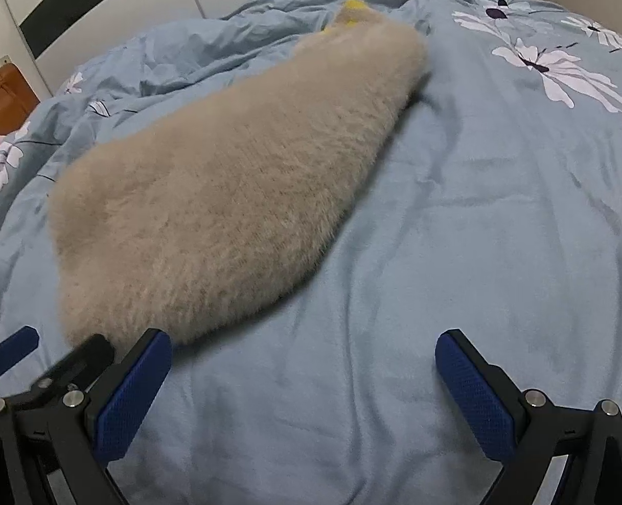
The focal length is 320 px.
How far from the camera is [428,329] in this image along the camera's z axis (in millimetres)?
129

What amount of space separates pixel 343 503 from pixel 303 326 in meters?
0.09

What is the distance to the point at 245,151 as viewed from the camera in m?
0.15

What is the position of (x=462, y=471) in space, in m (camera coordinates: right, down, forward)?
(0.057, 0.083, 0.087)

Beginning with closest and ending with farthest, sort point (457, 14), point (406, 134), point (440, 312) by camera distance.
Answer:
1. point (440, 312)
2. point (406, 134)
3. point (457, 14)

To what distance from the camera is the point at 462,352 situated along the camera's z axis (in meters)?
0.09

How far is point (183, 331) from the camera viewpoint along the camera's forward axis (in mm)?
140

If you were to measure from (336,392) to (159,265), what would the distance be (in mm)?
98

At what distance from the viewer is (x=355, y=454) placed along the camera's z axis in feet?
0.34

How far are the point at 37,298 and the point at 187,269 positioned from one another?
27.2 cm

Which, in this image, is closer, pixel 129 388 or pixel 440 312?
pixel 129 388

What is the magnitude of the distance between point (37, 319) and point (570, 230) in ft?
1.43

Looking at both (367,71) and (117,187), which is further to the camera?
(367,71)

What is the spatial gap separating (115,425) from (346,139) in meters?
0.17

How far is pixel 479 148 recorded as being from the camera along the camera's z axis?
17.1 centimetres

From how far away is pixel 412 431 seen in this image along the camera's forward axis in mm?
105

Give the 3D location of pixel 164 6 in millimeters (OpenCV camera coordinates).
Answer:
(-674, -1134, 1005)

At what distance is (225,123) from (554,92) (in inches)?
11.11

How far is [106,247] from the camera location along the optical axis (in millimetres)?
135

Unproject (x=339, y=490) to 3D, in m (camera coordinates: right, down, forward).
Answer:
(0.012, 0.092, 0.096)

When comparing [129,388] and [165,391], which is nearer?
[129,388]

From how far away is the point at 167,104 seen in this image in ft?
1.48

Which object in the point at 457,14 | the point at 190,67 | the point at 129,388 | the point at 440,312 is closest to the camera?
the point at 129,388
